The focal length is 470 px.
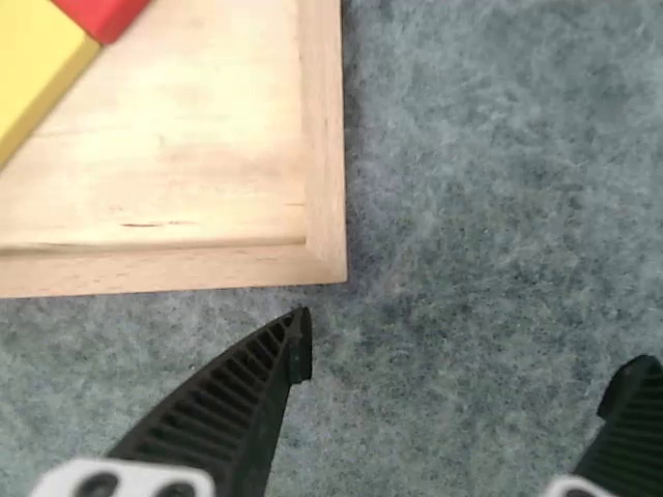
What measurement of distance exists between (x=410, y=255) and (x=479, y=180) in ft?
0.094

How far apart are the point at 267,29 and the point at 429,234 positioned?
0.070m

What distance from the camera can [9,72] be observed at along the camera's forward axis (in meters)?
0.113

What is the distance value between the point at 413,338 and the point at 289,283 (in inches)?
1.65

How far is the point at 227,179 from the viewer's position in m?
0.127

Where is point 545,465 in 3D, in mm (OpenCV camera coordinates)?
(64, 68, 147)

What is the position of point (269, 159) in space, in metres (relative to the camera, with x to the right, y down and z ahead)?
(-0.020, -0.024, 0.127)

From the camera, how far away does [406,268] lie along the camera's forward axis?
13.4 cm

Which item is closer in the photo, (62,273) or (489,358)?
(62,273)

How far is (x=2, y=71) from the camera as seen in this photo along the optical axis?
0.371ft

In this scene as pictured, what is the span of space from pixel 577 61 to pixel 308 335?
0.106 metres

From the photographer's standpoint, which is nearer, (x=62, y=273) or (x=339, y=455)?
(x=62, y=273)

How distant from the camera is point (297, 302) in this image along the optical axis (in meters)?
0.133

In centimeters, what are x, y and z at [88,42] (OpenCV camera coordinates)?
(-6.2, -5.0, 11.5)

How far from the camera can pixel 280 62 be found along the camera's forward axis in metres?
0.124

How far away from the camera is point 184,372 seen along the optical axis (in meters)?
0.133

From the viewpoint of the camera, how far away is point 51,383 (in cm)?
13.0

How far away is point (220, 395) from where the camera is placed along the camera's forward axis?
92mm

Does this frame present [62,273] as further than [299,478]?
No

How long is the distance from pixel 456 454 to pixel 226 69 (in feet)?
0.425

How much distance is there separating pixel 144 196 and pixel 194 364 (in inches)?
1.93
